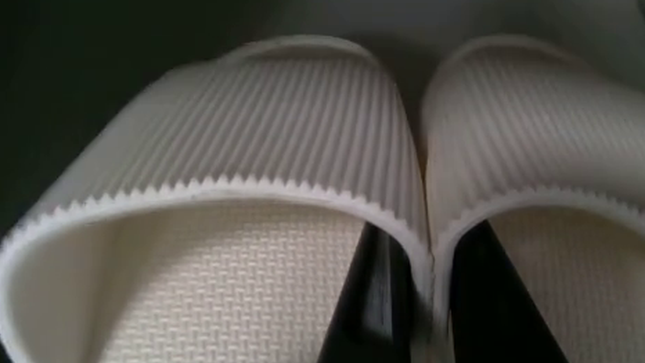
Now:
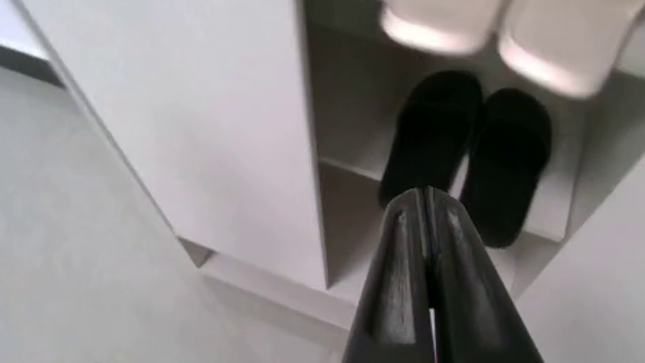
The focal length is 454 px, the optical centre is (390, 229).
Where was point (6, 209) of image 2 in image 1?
out of view
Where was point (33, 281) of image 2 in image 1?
out of view
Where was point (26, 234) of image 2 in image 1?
out of view
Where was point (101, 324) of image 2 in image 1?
out of view
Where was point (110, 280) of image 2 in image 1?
out of view
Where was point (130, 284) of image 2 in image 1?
out of view
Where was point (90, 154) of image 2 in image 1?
out of view
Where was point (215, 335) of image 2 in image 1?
out of view
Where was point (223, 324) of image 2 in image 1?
out of view
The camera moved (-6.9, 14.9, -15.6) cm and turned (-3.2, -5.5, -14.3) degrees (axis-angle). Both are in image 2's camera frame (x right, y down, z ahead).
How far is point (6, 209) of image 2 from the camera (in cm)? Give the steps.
Match in image 1: out of view, so can't triangulate
Estimated depth ≈ 95.7 cm
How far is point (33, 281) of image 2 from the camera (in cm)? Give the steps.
Match in image 1: out of view, so can't triangulate
Estimated depth ≈ 87.3 cm
